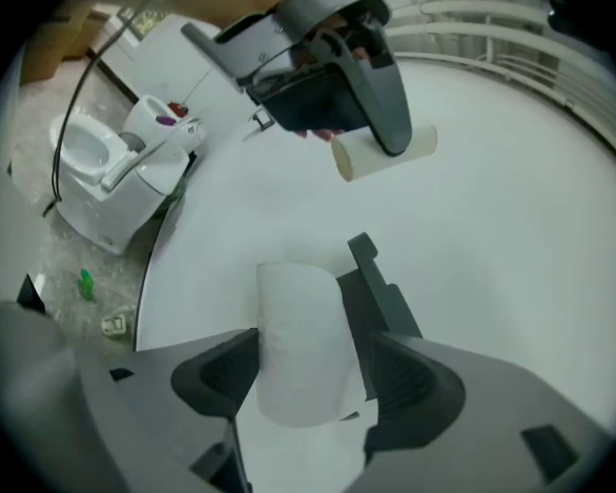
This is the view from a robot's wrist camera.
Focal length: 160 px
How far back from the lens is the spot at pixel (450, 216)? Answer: 19.5 centimeters or so.
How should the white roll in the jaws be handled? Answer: Grip it gently around its sides so it isn't crushed or dropped.
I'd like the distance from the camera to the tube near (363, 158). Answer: 11.7 centimeters from the camera.
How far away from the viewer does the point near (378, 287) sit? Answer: Roughly 11.4 centimeters.
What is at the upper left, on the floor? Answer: A white toilet
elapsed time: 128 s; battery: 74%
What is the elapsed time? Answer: The elapsed time is 128 s.
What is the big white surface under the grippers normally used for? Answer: Putting things on
